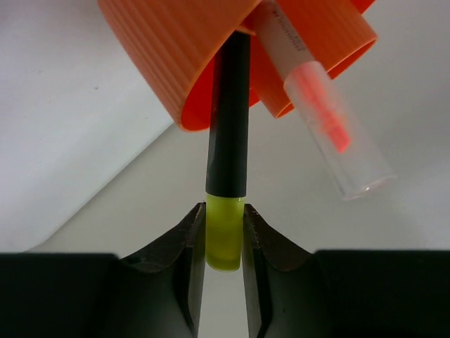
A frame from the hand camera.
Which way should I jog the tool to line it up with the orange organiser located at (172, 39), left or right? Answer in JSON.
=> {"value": "left"}
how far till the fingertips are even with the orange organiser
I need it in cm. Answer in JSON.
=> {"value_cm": 1.6}
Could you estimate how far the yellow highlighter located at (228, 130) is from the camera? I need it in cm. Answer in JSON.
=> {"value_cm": 11.6}
